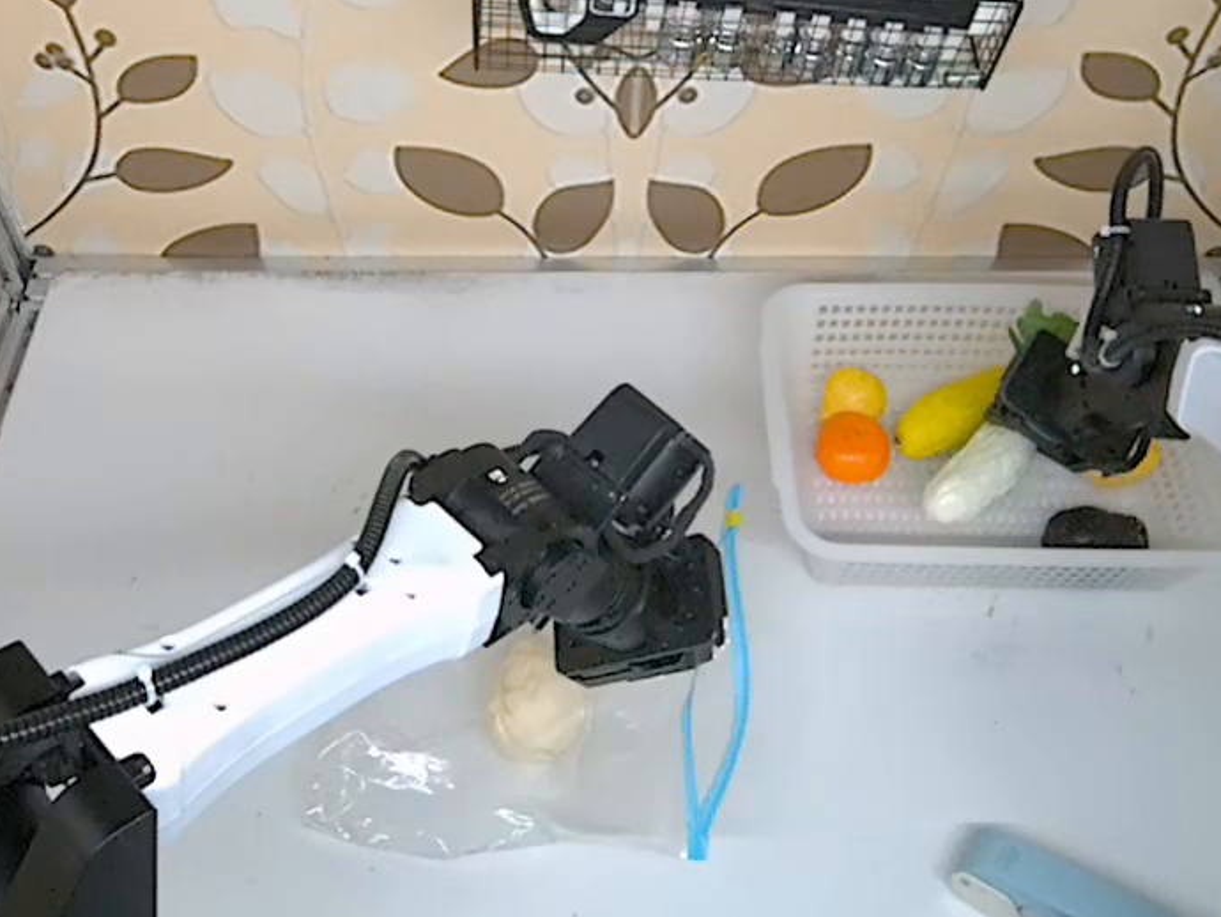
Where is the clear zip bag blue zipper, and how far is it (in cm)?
(517, 746), 89.3 cm
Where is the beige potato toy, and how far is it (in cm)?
(538, 714), 88.4 cm
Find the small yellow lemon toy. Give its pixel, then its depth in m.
(852, 390), 1.078 m
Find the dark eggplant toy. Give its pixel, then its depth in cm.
(1080, 526), 98.3 cm
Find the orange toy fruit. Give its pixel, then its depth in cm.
(850, 446), 105.0 cm
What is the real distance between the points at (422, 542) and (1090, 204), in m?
0.877
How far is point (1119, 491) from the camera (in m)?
1.041
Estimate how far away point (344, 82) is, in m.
1.102
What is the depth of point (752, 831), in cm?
88.5
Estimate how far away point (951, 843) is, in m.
0.887
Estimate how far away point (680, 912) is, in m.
0.851
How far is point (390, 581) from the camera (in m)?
0.543
